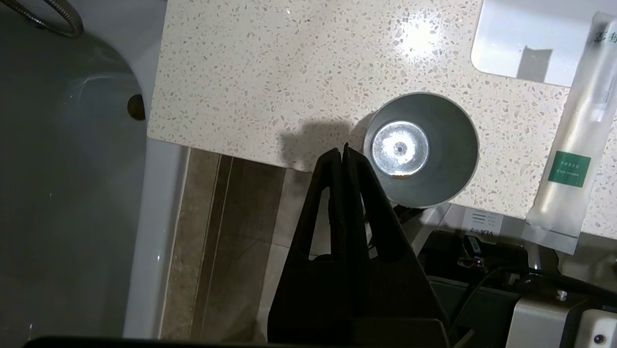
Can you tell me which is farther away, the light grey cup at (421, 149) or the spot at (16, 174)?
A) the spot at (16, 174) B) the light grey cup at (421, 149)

A

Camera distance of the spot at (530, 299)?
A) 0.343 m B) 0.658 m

A

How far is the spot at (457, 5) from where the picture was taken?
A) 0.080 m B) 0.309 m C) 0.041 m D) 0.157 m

B

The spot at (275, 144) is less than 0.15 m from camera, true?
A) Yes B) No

B

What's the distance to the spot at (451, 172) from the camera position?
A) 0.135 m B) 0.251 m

B

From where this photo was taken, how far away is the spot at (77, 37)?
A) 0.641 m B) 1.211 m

A

